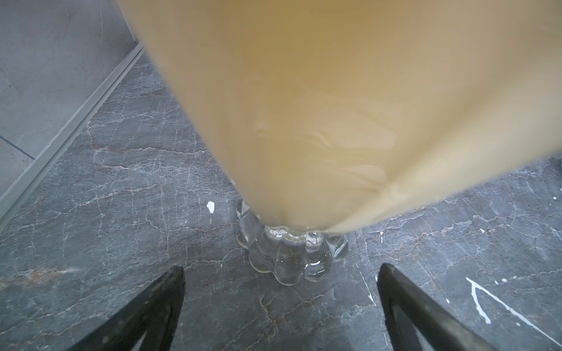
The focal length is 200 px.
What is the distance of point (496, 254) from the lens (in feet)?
0.505

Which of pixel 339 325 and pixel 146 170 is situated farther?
pixel 146 170

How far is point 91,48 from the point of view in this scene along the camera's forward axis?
0.289m

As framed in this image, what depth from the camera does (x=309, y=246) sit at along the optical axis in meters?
0.150

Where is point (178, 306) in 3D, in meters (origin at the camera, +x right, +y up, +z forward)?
(-0.048, -0.061, 0.093)

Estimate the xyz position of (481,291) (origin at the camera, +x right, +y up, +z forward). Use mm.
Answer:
(143, -82, 139)

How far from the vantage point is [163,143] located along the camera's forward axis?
0.199m

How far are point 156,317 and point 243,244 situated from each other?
74 mm

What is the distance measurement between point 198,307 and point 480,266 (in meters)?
0.207

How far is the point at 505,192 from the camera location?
186 mm

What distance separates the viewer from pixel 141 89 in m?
0.246

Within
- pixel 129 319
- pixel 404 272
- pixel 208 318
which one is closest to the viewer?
pixel 129 319

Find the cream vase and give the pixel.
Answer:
(304, 121)

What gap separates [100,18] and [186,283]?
399 mm

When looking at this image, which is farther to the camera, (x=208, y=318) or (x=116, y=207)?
(x=116, y=207)

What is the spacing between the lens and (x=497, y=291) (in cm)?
14.0

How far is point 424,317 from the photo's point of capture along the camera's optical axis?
66mm

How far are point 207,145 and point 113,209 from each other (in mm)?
90
